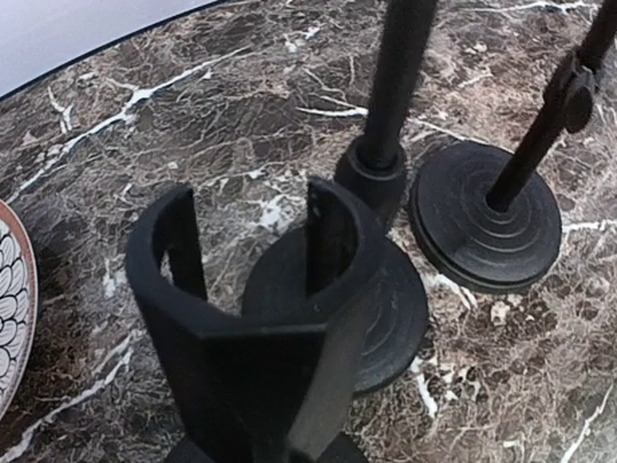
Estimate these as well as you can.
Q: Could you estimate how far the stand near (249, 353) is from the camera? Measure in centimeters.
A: Looks like 6.0 centimeters.
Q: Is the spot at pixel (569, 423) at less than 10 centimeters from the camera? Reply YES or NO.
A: NO.
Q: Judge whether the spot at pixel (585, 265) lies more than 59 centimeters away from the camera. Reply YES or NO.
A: NO.
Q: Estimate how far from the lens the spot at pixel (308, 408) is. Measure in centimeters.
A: It's roughly 6.7 centimeters from the lens.
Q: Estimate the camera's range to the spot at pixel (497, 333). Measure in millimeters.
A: That's 266 millimeters.
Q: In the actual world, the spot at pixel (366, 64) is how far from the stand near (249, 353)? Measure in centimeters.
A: I get 35.3 centimeters.
